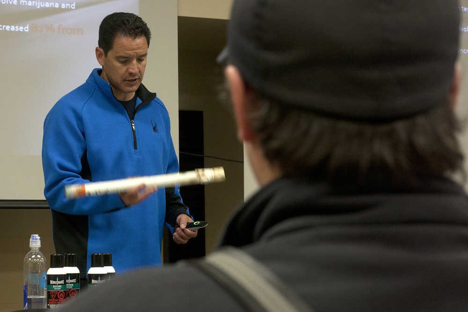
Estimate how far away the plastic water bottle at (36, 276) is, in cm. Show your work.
Opposite edges: (35, 234), (35, 308)
Real size: about 21.3 cm
Size in pixels = 308 - 234 = 74 px
Focal length: about 1130 px
Depth = focal length * real size / size in pixels = 1130 * 21.3 / 74 = 325.3 cm
